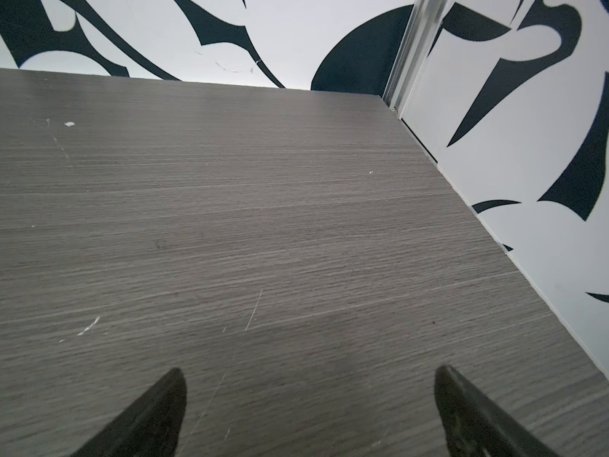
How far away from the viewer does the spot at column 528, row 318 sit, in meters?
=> Its depth is about 0.201 meters.
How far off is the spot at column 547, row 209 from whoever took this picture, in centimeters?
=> About 25.5 centimeters from the camera.
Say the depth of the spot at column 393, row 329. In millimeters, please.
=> It's roughly 177 millimeters from the lens.
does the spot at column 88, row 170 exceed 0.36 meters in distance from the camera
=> no
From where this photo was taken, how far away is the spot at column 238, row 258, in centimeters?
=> About 19.3 centimeters.
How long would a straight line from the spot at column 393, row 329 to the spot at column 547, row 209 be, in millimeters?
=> Around 225 millimeters.
